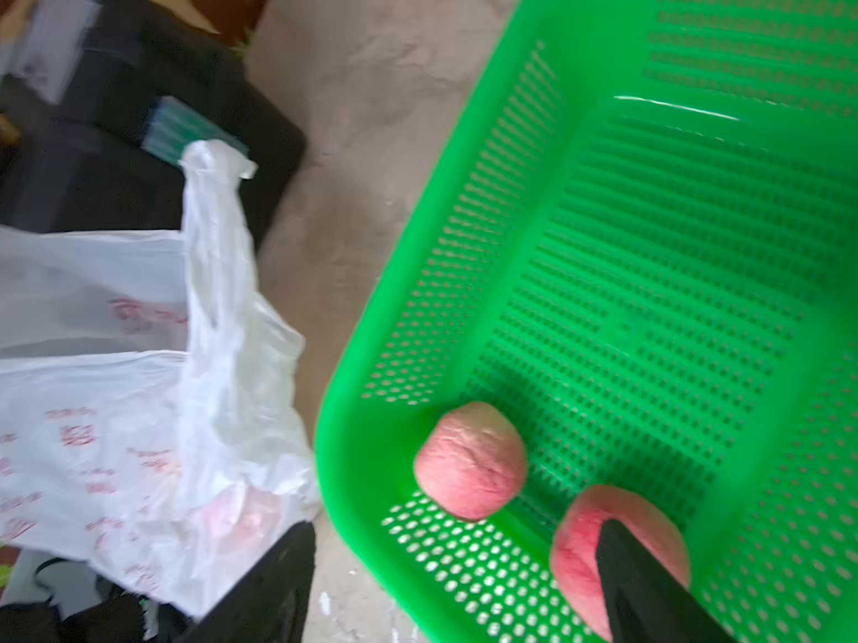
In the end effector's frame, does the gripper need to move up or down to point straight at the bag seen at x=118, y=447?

down

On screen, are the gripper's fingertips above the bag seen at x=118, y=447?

no

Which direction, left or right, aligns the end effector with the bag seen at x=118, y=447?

left

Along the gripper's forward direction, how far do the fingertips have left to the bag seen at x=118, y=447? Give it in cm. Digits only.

15.5

